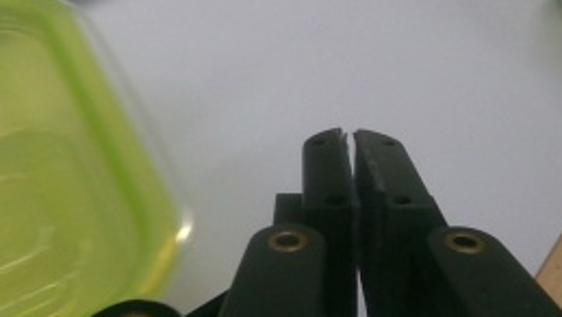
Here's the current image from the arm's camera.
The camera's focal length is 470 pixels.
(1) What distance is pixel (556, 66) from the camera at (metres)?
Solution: Roughly 0.223 metres.
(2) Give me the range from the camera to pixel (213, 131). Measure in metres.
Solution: Maybe 0.182 metres.
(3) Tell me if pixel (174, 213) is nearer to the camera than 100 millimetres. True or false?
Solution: False.
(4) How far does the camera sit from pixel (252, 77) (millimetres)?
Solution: Close to 198 millimetres.
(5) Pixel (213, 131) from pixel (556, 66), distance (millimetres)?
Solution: Around 169 millimetres, point to point.
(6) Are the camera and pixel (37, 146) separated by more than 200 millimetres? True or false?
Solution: False.
